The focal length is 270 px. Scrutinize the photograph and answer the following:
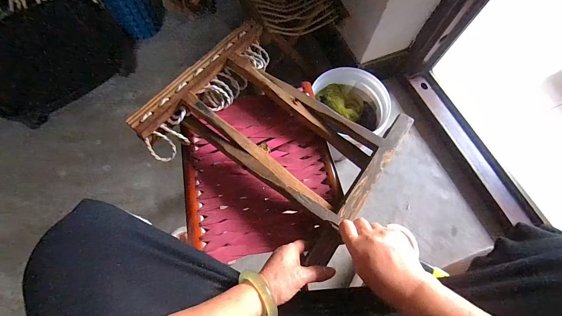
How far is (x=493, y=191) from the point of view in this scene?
0.71m

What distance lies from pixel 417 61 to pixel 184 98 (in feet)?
2.48

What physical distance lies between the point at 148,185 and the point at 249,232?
446 millimetres

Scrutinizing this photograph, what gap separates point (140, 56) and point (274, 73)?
0.53 meters

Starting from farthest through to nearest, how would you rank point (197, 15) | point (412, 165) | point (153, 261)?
point (197, 15) → point (412, 165) → point (153, 261)

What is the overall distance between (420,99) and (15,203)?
127.2 cm

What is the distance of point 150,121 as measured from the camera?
45.5 centimetres

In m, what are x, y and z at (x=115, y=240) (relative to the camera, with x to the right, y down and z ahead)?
(-0.203, 0.101, 0.326)

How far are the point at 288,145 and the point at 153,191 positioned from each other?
463mm

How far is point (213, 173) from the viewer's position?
48.6cm

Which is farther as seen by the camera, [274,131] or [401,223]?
[401,223]

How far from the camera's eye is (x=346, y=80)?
2.465 ft

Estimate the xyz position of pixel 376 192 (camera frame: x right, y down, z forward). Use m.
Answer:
(0.278, 0.101, 0.776)

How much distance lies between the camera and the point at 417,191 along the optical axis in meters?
0.77

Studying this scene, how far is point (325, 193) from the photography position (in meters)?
0.47

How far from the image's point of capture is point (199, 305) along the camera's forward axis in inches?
11.59

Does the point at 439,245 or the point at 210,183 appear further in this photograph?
the point at 439,245

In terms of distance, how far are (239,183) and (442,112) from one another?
699 millimetres

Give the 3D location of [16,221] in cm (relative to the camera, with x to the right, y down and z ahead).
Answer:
(-77.1, 18.6, 77.5)

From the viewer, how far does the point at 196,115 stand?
0.49 m

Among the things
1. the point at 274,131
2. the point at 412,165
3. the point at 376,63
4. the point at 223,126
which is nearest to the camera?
the point at 223,126

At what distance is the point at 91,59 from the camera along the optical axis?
0.85m

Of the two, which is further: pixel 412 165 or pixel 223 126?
pixel 412 165
